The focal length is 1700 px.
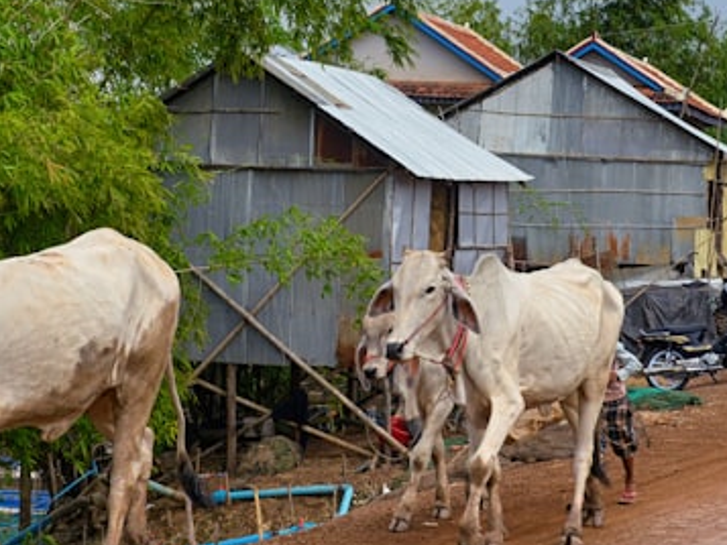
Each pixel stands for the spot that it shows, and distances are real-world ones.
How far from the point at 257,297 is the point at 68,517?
9.66ft

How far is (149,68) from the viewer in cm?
1676

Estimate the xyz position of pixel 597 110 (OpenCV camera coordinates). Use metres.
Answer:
(4.59, -3.16, 32.97)

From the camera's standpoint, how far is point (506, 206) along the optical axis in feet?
72.8

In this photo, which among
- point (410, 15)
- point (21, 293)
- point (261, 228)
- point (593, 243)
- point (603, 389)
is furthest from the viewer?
point (593, 243)

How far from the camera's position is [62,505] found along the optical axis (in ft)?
57.1

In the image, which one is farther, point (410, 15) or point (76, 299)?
point (410, 15)

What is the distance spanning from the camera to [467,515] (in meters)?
9.79

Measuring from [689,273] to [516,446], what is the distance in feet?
66.7

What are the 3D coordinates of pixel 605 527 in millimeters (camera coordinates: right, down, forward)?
(1561, 1640, 10981)

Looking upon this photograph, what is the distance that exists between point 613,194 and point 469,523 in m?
24.2

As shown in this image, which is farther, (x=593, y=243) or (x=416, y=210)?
(x=593, y=243)

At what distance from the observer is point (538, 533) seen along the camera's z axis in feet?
35.8

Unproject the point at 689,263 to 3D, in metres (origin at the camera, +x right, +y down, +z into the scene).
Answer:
(6.78, -0.17, 35.02)

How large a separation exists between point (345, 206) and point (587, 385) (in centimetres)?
788

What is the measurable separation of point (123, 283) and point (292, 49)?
10427 mm

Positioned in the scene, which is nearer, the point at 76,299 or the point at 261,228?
the point at 76,299

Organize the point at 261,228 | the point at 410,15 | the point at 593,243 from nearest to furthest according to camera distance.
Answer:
the point at 261,228
the point at 410,15
the point at 593,243

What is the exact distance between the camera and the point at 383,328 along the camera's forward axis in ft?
37.3

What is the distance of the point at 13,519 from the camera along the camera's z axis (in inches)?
763

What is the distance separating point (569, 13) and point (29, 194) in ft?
147

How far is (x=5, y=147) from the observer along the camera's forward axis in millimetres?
11645

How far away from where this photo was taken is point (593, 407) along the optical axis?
11269mm
